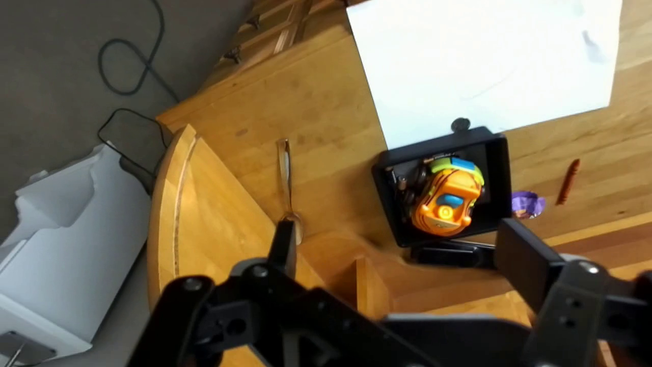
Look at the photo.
Edge to edge, the orange toy car seen at [454, 189] spans six centimetres.
The longest side of the orange toy car seen at [454, 189] is approximately eleven centimetres.
Relative to the camera, the orange toy car seen at [454, 189] sits at a depth of forty-eight centimetres.
